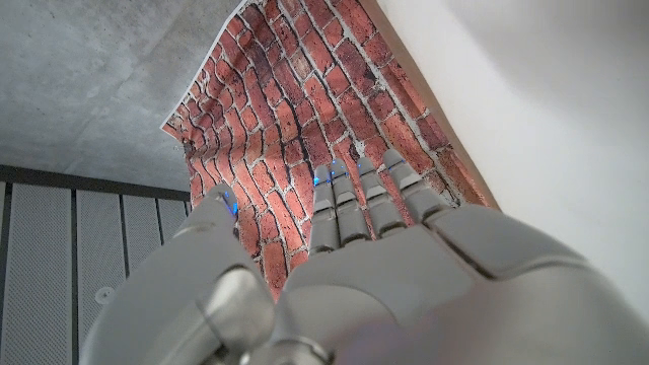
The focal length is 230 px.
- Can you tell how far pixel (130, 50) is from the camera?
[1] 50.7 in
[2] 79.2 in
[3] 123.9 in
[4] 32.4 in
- [4] 32.4 in
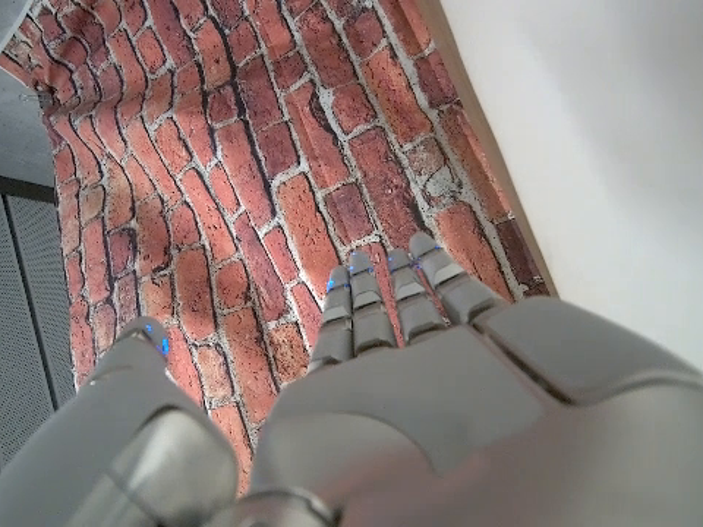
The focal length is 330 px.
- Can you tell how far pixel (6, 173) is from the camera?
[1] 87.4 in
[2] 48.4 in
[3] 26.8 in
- [2] 48.4 in
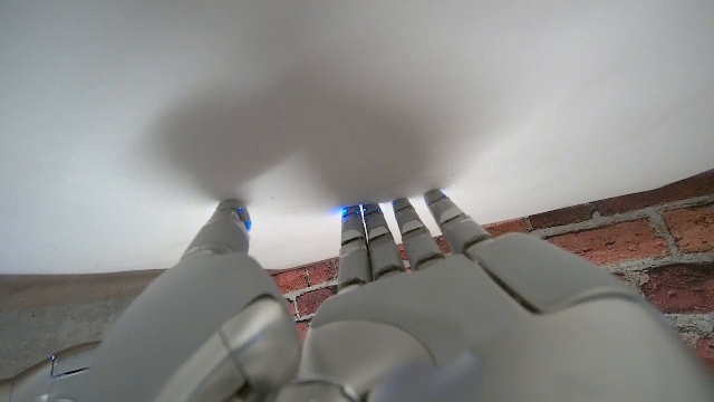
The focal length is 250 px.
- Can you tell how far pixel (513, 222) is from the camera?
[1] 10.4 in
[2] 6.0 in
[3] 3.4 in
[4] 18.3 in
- [4] 18.3 in
